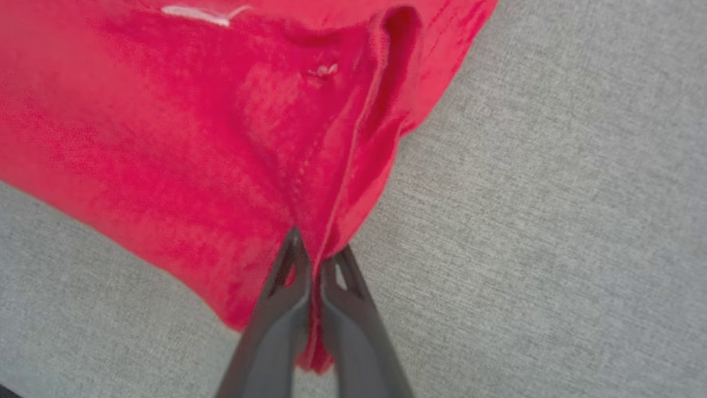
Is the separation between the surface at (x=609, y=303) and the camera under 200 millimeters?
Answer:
yes
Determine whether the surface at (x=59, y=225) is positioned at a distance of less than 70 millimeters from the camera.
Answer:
no
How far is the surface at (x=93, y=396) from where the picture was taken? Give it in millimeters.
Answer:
164
